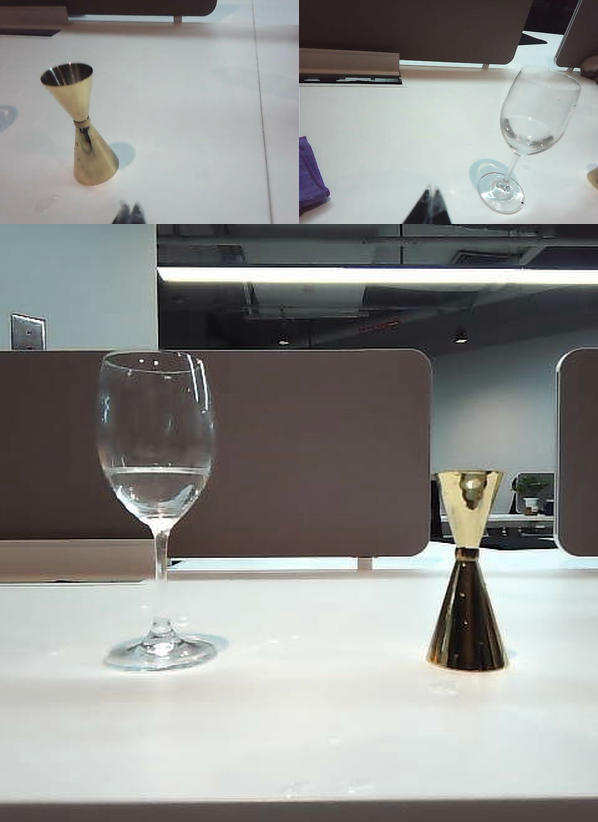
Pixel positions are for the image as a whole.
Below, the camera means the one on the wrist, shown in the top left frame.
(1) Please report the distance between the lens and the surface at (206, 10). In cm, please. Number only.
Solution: 62.3
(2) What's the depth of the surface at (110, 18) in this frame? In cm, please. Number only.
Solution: 74.8
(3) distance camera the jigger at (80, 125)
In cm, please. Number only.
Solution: 23.4
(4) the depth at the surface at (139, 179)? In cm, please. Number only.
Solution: 26.1
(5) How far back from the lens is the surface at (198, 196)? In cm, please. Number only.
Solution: 23.8
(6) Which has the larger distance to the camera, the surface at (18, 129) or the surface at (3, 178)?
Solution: surface at (18, 129)
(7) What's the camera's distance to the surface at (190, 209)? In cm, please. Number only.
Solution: 22.8
